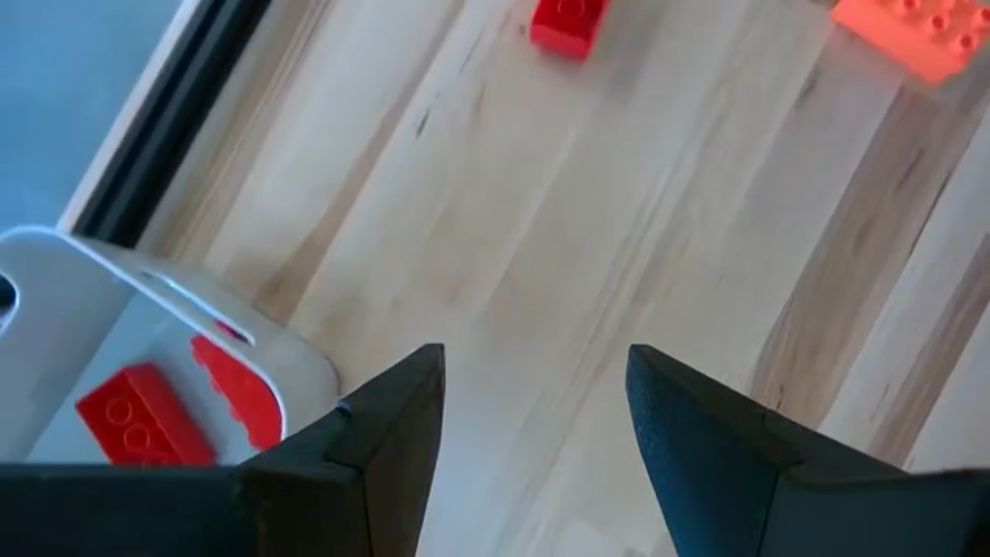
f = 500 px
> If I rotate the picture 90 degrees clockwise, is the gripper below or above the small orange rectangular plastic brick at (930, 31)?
Above.
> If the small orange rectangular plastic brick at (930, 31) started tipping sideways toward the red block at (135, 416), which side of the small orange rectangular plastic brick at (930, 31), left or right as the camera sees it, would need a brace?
Left.
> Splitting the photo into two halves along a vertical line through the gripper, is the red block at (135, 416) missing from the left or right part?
Right.
